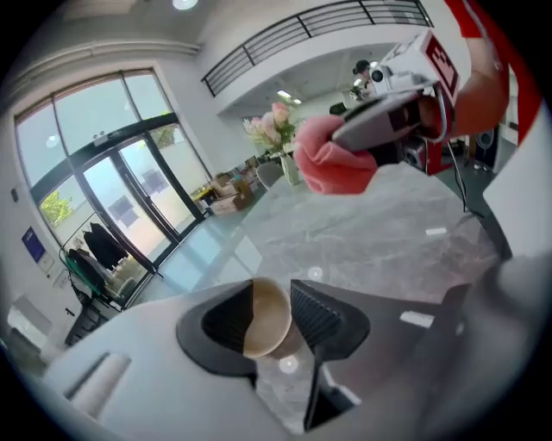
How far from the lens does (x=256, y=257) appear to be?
0.325 meters

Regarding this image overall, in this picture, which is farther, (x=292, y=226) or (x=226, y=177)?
(x=226, y=177)

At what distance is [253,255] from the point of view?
338 millimetres

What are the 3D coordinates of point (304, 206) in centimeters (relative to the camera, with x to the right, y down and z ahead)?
(10.8, -3.4, 41.0)

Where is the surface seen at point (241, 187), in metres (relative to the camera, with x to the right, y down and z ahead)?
(-0.665, -0.667, 2.869)

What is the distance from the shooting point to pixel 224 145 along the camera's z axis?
3.285m

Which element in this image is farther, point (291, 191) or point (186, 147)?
point (186, 147)

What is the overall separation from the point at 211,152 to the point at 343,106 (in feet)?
10.167

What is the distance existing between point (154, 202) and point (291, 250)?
2.924 m

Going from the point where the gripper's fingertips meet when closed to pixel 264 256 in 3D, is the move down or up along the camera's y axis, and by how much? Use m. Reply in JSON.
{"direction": "down", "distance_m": 0.046}

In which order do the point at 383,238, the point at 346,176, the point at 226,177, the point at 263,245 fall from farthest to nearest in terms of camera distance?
1. the point at 226,177
2. the point at 263,245
3. the point at 383,238
4. the point at 346,176

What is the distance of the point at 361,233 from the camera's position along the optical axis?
0.778ft

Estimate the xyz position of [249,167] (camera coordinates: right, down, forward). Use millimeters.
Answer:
(-595, -1358, 3433)

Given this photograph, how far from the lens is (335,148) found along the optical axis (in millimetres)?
105

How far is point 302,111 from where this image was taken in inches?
206.45

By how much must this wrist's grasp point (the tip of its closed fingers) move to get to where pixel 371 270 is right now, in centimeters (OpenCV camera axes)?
(15.6, 3.6, 6.5)

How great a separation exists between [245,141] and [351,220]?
4632 millimetres

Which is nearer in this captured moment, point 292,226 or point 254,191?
point 292,226

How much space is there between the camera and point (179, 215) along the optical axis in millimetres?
2494

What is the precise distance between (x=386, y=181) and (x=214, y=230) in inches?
98.68

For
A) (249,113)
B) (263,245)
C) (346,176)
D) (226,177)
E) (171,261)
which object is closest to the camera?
(346,176)

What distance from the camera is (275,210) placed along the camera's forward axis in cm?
47.0

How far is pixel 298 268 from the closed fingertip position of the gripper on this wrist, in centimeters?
15.4

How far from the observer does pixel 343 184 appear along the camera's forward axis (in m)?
0.118

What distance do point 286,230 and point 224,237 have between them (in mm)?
1861

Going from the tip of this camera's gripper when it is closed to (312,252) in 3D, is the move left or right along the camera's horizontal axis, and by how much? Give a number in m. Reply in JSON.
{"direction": "right", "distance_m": 0.079}

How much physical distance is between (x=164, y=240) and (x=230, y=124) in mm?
3699
